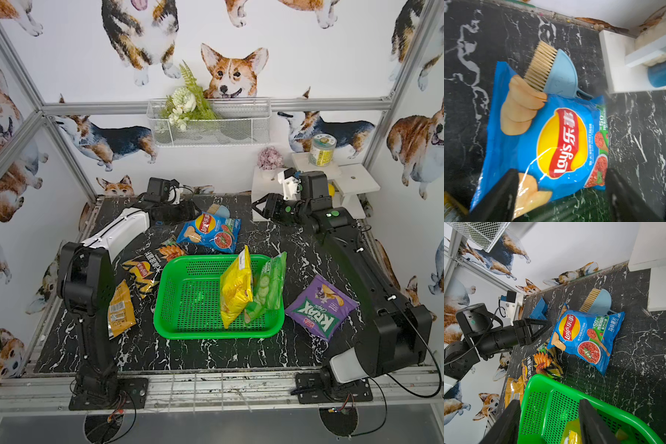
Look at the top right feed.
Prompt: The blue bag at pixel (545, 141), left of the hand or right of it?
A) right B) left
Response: B) left

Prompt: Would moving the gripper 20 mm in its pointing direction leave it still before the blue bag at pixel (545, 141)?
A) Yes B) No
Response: A) Yes

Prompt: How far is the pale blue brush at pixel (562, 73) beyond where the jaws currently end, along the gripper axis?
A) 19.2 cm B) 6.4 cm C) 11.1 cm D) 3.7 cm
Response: A) 19.2 cm

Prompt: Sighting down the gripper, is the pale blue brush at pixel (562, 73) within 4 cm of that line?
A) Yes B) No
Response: A) Yes

